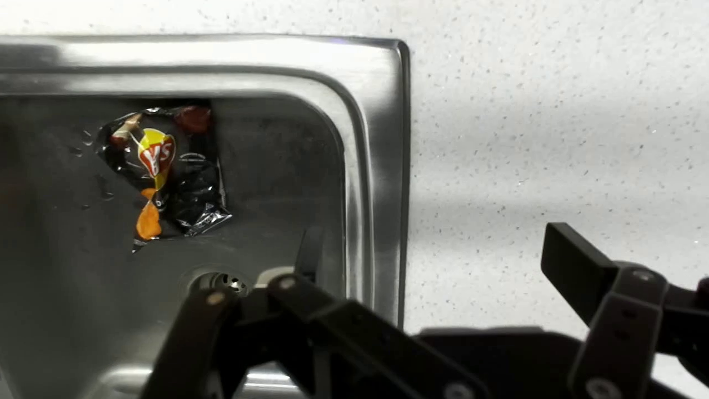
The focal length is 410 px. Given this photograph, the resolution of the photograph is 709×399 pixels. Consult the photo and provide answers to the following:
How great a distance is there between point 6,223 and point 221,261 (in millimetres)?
218

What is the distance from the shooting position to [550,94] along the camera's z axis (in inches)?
11.06

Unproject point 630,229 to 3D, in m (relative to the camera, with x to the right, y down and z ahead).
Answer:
(0.217, 0.023, 0.317)

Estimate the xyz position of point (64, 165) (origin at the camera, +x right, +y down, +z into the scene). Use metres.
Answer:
(-0.327, -0.039, 0.459)

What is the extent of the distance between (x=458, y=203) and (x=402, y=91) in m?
0.099

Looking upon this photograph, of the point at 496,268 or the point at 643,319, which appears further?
the point at 496,268

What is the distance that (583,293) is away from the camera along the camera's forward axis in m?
0.134

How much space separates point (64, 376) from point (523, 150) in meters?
0.585

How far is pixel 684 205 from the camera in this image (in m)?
0.307

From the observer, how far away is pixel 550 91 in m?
0.280

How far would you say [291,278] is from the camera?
0.115 meters

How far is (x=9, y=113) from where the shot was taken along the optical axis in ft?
1.351

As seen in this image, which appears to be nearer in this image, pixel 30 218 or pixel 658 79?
pixel 658 79

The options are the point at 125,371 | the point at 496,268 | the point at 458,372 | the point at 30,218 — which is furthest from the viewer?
the point at 125,371

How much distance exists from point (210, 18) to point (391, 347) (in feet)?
0.879

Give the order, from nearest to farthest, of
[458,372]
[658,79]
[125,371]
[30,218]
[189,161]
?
[458,372] < [658,79] < [189,161] < [30,218] < [125,371]

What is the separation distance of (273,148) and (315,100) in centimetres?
15.8

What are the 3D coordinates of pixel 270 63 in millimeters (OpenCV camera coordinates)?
(-58, -94, 281)

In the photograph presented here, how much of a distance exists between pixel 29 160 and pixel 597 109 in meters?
0.550

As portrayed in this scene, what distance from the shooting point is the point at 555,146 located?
295mm

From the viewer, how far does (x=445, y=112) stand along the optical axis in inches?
11.43

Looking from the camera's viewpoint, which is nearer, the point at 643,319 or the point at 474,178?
the point at 643,319

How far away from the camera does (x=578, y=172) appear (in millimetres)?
302
